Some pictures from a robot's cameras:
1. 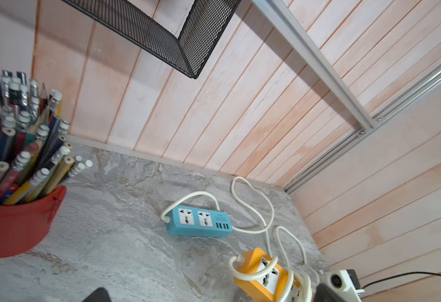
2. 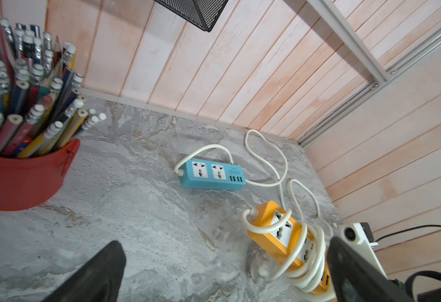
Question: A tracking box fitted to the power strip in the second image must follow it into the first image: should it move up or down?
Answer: down

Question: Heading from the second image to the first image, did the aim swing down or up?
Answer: up

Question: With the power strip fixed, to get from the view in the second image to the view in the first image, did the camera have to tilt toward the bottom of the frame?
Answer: no

